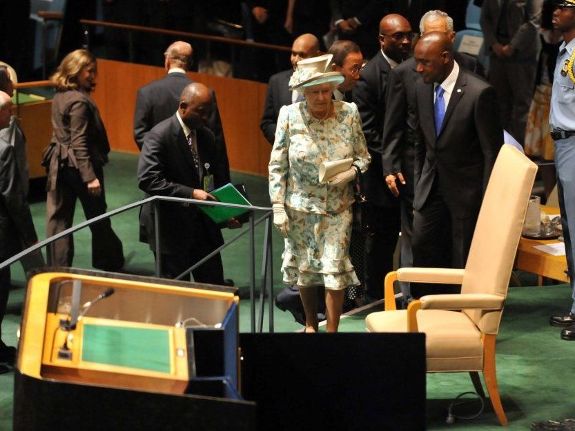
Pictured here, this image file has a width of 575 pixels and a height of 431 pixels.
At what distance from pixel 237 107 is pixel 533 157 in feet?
10.6

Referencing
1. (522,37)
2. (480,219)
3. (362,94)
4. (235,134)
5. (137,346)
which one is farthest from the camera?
(235,134)

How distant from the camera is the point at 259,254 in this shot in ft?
49.9

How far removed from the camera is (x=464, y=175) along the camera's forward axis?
965 cm

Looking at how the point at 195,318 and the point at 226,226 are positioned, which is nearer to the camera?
the point at 195,318

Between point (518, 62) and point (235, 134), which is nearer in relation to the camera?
point (518, 62)

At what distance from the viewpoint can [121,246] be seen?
14480 millimetres

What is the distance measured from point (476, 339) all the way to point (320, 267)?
185 cm

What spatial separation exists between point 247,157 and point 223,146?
24.2 ft

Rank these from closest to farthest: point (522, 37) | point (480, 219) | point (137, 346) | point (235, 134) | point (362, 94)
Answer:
point (137, 346)
point (480, 219)
point (362, 94)
point (522, 37)
point (235, 134)

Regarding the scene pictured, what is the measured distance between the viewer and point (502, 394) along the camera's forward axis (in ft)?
29.1

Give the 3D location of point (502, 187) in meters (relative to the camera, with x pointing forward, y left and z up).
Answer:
(8.19, -0.85, 0.11)

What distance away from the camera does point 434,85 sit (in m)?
9.77

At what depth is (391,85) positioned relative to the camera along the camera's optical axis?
10.7m

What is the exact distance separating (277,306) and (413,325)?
413 cm

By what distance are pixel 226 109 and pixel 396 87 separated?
28.9 feet

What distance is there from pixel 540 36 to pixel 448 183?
7.16 metres

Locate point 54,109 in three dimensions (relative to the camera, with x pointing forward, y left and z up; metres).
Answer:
(13.08, 1.47, 0.67)

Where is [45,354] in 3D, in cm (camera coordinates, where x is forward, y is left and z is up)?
(452, 53, -30)

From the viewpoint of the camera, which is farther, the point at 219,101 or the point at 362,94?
the point at 219,101

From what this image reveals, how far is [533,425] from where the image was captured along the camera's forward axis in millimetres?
7899

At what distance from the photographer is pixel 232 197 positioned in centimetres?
1073

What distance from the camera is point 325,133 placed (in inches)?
374
